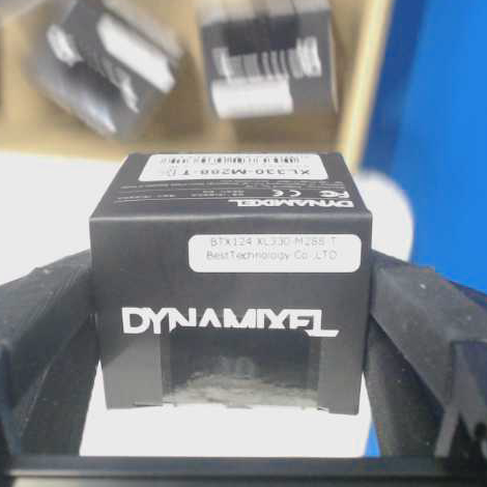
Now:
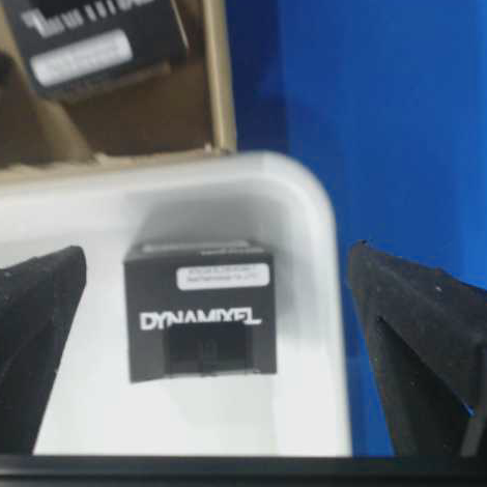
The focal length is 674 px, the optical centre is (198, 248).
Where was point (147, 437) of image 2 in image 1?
hidden
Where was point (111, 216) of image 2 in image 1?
hidden
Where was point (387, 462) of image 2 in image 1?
on the gripper
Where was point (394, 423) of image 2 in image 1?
on the gripper
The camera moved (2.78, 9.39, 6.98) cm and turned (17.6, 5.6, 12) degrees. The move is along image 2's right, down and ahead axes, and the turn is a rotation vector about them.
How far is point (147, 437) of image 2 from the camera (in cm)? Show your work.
In image 1: hidden, so can't triangulate
Estimated depth: about 31.9 cm
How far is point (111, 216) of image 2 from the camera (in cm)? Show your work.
In image 1: hidden, so can't triangulate
Estimated depth: about 29.3 cm
